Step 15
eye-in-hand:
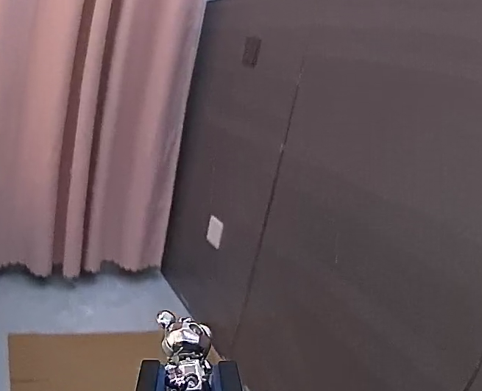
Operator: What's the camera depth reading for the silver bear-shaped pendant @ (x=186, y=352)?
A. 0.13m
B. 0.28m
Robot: A
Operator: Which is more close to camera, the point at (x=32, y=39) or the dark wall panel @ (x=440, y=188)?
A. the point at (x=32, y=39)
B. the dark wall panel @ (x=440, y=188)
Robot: B
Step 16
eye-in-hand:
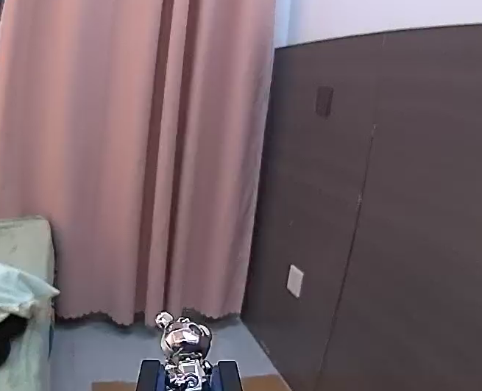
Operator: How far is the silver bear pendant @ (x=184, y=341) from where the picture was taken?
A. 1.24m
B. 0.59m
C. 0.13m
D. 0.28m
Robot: C
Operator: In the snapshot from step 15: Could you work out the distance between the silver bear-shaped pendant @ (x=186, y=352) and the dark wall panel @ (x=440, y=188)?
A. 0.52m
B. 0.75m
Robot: B
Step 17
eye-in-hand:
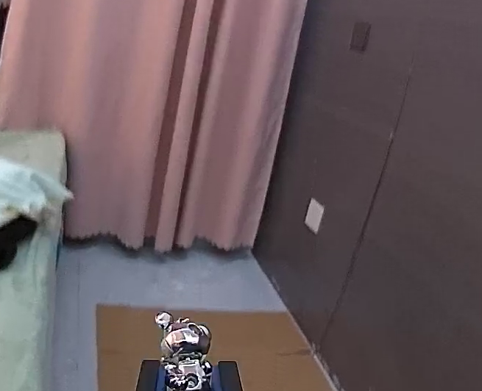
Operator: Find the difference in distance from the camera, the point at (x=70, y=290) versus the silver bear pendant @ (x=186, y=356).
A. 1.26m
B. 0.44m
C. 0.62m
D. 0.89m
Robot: A
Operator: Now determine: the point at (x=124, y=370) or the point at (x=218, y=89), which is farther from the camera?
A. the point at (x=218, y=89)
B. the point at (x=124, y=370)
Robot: A
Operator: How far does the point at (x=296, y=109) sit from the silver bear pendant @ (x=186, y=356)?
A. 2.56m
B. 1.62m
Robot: B
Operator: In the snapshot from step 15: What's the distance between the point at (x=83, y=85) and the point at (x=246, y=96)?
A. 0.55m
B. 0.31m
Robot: A
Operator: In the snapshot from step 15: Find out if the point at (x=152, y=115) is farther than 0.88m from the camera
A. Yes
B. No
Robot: A
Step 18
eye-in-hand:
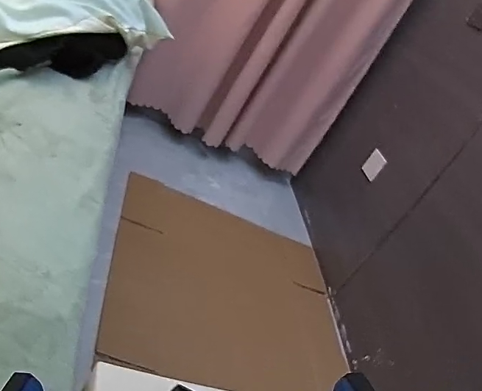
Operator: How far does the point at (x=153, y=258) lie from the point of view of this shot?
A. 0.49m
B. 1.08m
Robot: B
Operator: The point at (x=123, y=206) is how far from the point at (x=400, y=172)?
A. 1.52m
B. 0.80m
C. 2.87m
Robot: B
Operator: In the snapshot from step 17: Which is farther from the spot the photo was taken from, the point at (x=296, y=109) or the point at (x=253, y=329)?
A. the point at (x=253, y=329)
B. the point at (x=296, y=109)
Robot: B
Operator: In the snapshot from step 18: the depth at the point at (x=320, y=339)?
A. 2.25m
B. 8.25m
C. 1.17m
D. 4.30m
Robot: C
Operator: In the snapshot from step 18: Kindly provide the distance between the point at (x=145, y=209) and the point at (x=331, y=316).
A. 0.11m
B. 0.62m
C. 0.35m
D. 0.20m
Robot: B
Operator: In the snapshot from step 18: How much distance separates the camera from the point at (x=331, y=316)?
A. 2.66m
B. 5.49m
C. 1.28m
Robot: C
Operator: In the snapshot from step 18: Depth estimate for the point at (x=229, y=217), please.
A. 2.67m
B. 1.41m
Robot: B
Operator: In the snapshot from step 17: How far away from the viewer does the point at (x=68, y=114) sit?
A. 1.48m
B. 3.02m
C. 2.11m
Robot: A
